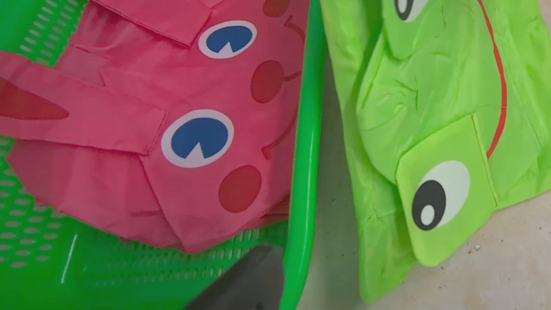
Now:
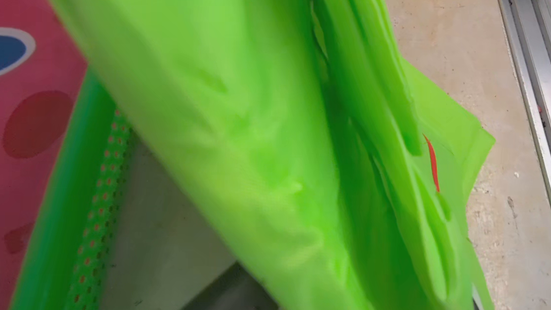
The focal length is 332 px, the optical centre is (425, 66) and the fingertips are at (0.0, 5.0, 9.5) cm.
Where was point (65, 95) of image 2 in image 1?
[277, 62]
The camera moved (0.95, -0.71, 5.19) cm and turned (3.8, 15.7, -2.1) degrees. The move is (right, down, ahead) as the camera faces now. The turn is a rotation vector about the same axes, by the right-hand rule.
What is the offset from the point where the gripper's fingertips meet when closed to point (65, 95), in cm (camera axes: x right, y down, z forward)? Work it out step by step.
Match in image 1: (277, 62)
Lens distortion: small
Corrected for the turn = (277, 62) rotated by (-3.8, -15.7, 2.1) degrees = (149, 77)
Parallax in x = 149 - 65 = 84 px
Pixels from centre = 149 - 425 = -276 px
Depth = (focal length * move right - pixels from centre * move ahead) / parallax = (332 * 0.95 - (-276) * 5.19) / 84 = (315.4 - (-1432.44)) / 84 = 1747.84 / 84 = 20.8 cm
Right of the camera ~ -22.7 cm
Down from the camera ~ 1.6 cm
From the fingertips = (right, down, depth) - fingertips = (-22.7, 1.6, 20.8) - (0.0, 5.0, 9.5) = (-22.7, -3.4, 11.3) cm
If I closed now, would that point be between the fingertips? no
